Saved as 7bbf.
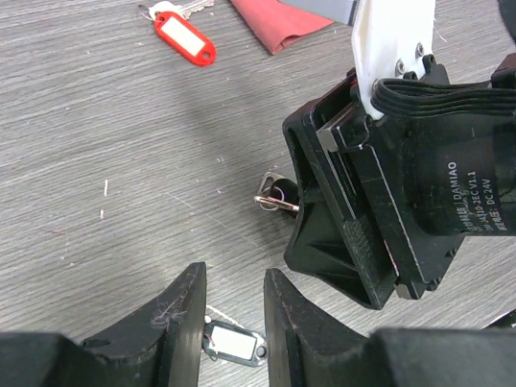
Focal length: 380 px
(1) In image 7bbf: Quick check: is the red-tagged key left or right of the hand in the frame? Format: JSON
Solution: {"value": "left"}
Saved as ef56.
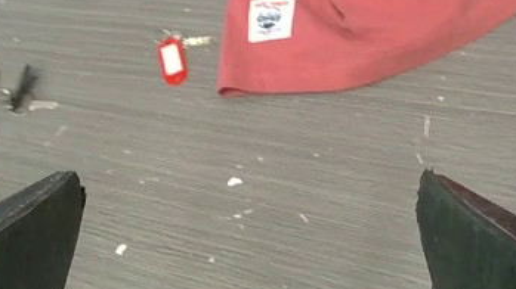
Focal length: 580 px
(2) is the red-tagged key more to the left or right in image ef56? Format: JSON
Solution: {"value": "left"}
